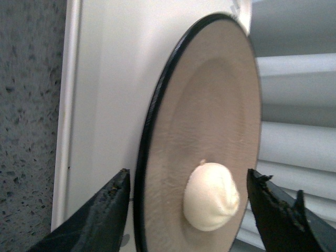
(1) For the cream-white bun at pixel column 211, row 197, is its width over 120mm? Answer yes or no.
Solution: No.
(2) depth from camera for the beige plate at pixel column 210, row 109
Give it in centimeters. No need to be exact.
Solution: That's 19cm.
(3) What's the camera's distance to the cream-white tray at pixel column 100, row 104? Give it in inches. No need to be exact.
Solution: Its depth is about 5in.
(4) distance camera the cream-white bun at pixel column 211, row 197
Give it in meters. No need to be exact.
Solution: It's about 0.16m away.
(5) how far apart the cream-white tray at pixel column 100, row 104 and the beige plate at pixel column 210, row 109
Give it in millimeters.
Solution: Somewhere around 105mm.
